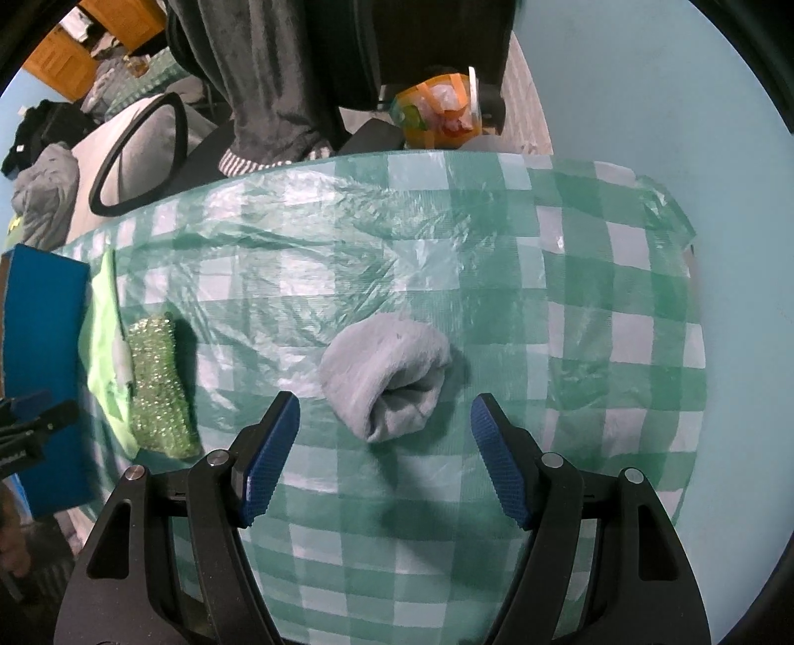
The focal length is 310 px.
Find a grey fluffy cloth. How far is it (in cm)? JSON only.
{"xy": [381, 372], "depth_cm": 11.6}
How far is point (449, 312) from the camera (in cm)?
16.0
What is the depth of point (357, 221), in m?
0.17
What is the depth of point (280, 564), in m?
0.16
